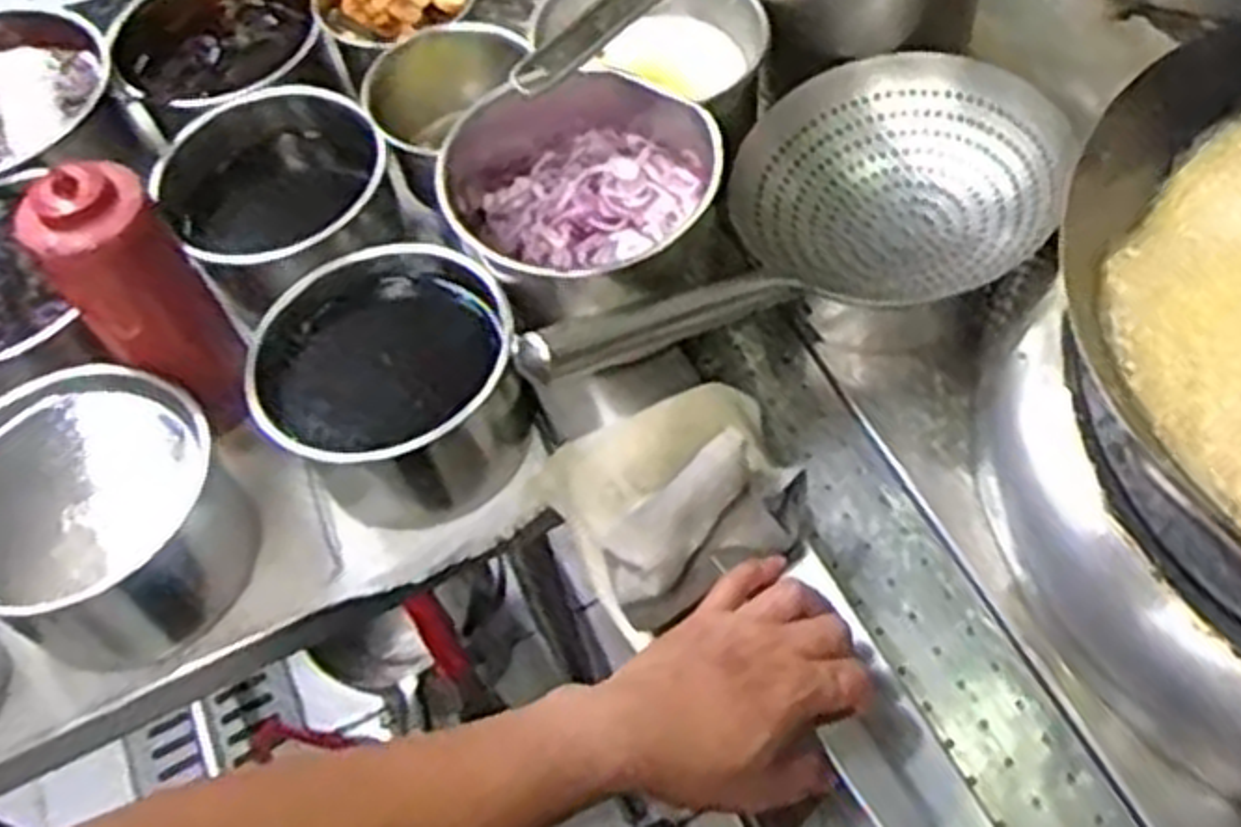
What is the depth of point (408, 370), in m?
0.742
